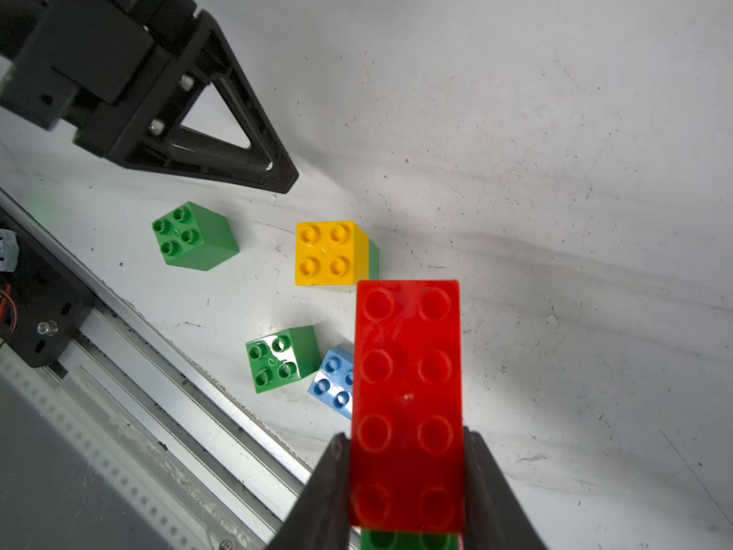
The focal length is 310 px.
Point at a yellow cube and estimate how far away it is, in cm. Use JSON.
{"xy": [337, 255], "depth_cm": 17.8}
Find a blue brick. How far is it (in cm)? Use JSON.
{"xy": [334, 379], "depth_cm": 21.2}
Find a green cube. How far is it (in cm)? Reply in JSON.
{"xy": [194, 233], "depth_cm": 21.2}
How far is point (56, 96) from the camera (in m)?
0.103
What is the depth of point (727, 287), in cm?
21.4
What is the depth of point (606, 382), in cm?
21.4
